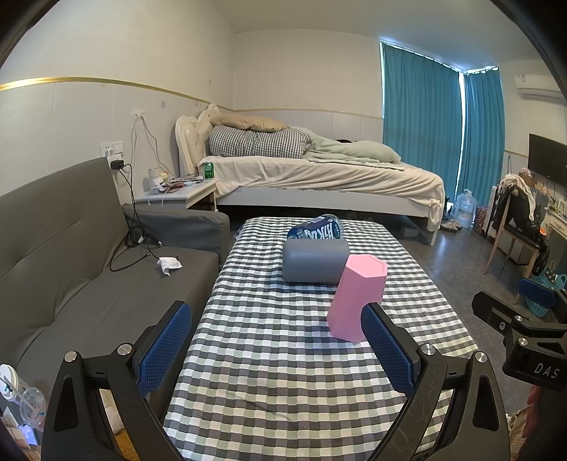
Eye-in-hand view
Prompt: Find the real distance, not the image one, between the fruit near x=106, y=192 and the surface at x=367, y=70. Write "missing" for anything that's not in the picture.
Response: missing

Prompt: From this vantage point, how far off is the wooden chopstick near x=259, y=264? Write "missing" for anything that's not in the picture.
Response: missing

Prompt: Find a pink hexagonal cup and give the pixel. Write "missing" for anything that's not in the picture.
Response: x=356, y=298

